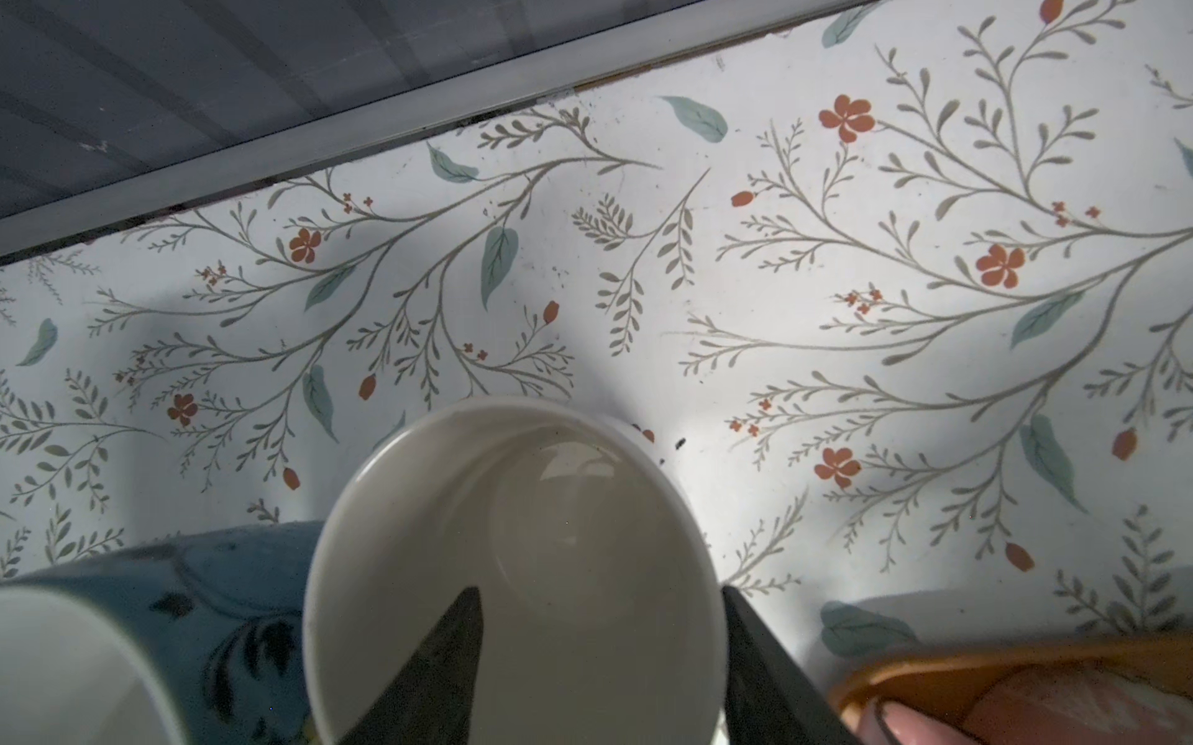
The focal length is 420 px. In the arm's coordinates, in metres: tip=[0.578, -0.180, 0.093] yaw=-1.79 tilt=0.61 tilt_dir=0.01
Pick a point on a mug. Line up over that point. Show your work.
Mug: pixel (151, 640)
Spot straight below the gripper: (621, 536)
Gap right in the image: about -0.075 m
Gap up in the image: about 0.004 m
Image right, in the arm's axes = (cos(yaw), sin(yaw)) = (cos(-1.79), sin(-1.79)) = (-0.217, -0.976)
Image up, in the arm's axes = (-sin(yaw), cos(yaw)) = (0.976, -0.217)
Move = gap right * image right + gap up * image up = -0.075 * (-0.217, -0.976) + 0.004 * (0.976, -0.217) = (0.020, 0.072) m
Target = tip + move = (0.578, -0.180) + (0.020, 0.072) = (0.598, -0.108) m
Length of the move = sqrt(0.020^2 + 0.072^2) = 0.075 m
Lined up already (within 0.02 m)? 0.075 >= 0.02, so no
